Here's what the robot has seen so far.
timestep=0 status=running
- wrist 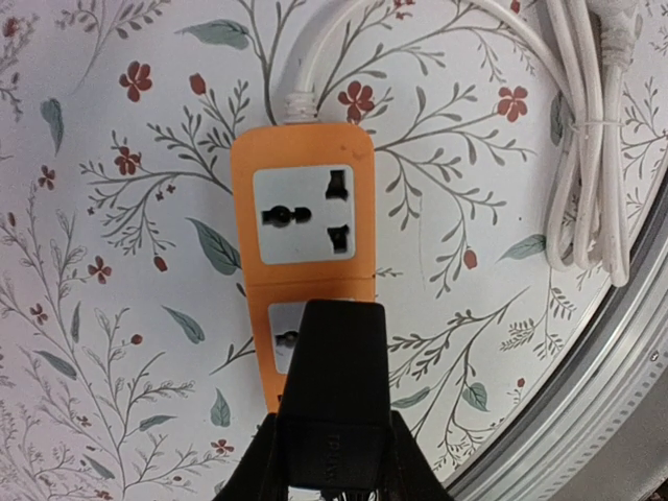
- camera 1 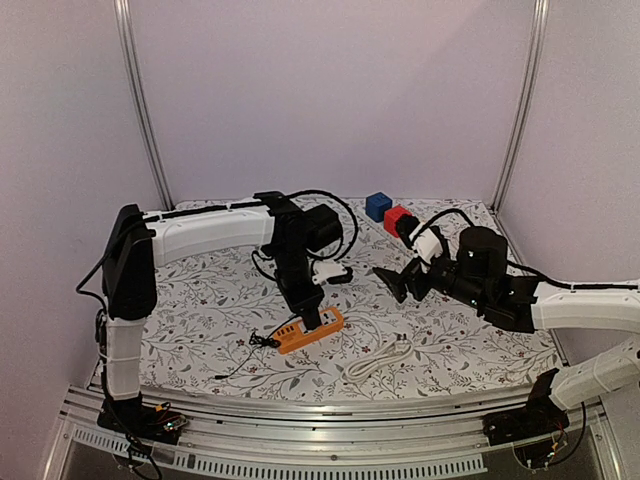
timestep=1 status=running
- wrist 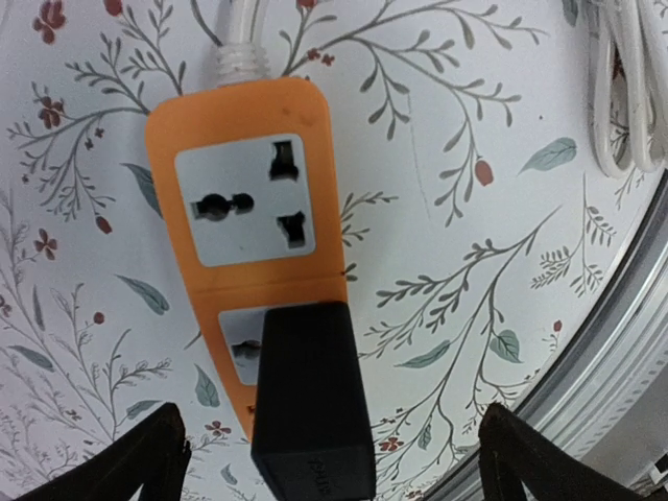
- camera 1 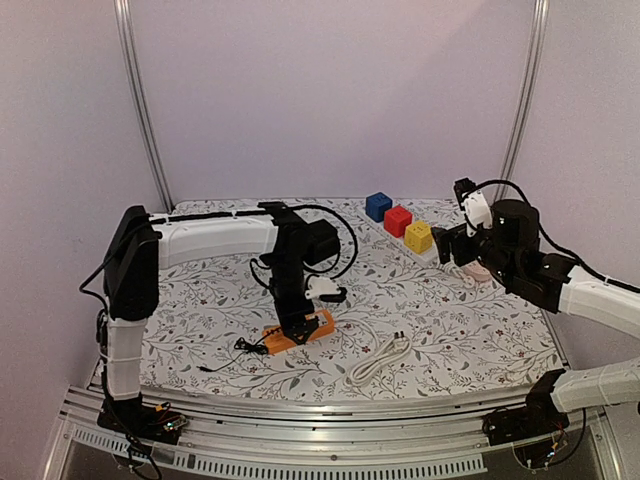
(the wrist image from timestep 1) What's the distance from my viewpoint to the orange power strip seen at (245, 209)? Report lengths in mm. 94
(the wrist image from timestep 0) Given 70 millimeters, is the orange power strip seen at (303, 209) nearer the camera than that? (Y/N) N
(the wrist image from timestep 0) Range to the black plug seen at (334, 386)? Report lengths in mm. 79
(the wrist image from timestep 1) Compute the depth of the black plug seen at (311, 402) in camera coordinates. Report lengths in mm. 73
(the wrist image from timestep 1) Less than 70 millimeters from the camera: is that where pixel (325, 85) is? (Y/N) N
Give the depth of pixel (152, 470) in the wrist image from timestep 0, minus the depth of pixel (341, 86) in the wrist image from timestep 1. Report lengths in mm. 97
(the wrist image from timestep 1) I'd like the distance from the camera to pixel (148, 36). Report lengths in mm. 94
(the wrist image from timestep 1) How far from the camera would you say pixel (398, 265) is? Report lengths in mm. 138
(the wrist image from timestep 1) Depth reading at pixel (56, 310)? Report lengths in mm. 137
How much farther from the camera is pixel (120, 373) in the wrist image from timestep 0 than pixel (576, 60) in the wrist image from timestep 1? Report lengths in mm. 69
